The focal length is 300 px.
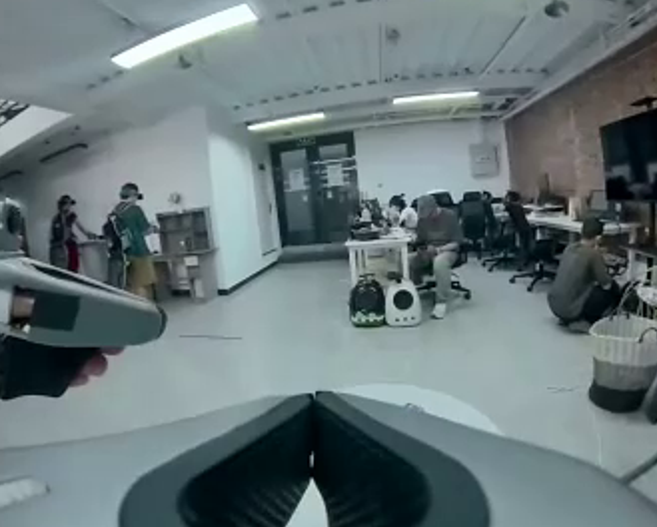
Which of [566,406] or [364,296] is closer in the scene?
[566,406]

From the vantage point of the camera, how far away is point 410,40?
2681 millimetres

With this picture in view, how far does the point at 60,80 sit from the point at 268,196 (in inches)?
135.39

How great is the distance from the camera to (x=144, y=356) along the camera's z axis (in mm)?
2265

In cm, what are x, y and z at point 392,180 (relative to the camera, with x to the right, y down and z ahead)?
(104.7, -134.6, 475.2)

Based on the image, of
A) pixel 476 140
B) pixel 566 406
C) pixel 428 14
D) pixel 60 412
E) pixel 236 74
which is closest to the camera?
pixel 566 406

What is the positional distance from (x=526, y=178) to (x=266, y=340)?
15.420ft

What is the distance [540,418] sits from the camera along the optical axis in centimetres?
123.7

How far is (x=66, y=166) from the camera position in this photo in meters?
3.92

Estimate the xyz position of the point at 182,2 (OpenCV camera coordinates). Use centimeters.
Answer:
(-106.1, -190.4, 162.9)

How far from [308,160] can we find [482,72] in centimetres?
294.0

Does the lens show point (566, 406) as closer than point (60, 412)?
Yes

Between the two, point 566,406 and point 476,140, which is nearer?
point 566,406

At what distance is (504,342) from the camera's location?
2017 mm

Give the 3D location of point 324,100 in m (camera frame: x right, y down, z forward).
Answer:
(-0.047, -2.314, 3.948)

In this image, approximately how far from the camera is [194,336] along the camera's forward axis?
8.754 feet

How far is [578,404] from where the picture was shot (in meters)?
1.25

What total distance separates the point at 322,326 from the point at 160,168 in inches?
125.18

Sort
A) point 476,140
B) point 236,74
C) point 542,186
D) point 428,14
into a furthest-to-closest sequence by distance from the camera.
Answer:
point 476,140
point 542,186
point 236,74
point 428,14

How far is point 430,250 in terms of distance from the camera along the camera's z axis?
279.6 cm

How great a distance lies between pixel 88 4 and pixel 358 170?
405.9cm

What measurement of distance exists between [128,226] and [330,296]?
2.36 meters

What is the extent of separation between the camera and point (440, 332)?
7.653ft
